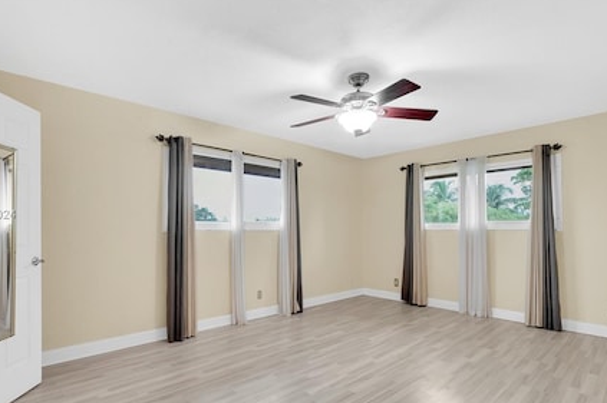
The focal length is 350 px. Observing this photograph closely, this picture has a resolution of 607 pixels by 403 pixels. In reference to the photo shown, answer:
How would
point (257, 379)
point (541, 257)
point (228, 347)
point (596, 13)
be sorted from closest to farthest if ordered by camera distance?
point (596, 13) → point (257, 379) → point (228, 347) → point (541, 257)

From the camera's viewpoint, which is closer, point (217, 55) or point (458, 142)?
point (217, 55)

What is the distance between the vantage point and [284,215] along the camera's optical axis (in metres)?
5.04

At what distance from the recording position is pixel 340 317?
15.8ft

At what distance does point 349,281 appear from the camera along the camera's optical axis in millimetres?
6226

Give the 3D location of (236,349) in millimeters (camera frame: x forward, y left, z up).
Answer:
(3471, 701, -1524)

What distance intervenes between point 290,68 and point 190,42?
819 millimetres

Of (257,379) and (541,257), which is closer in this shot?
(257,379)

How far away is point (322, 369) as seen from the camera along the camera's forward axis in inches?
118

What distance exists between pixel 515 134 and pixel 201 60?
13.8ft

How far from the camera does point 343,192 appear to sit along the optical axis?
6242 mm

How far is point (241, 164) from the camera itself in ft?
15.0

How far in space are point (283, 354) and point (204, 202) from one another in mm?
2090

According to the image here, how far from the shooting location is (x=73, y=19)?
223 centimetres

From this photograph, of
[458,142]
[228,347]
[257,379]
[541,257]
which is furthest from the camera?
[458,142]

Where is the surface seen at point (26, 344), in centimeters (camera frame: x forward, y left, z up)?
(250, 210, -109)

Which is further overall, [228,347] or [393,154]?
[393,154]

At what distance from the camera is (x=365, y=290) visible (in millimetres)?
6417

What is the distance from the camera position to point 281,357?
3.25 metres

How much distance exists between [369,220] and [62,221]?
4.77 m

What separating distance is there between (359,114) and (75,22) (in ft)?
6.92

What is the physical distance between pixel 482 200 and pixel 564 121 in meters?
1.31

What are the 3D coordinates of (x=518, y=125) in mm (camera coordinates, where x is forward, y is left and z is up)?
(4638, -2766, 968)
